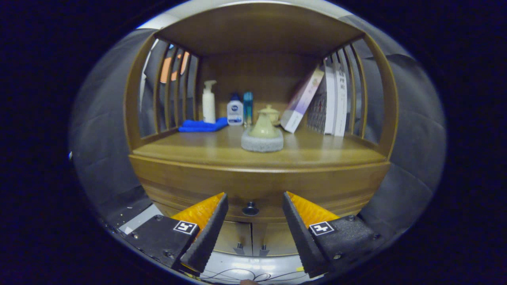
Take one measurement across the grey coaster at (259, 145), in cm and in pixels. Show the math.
True size ≈ 6.7 cm
Opposite edges: (241, 139), (282, 141)
Size in the image = √((282 − 241)² + (141 − 139)²) = 41 px
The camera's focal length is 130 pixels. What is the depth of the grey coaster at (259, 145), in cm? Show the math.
Distance from the camera = focal length × true size ÷ size in the image = 130 × 6.7 ÷ 41 = 21.2 cm
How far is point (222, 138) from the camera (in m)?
0.285
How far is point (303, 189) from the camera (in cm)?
15.4
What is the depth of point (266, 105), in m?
0.476
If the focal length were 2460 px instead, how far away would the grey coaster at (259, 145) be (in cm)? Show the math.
Distance from the camera = focal length × true size ÷ size in the image = 2460 × 6.7 ÷ 41 = 402.0 cm
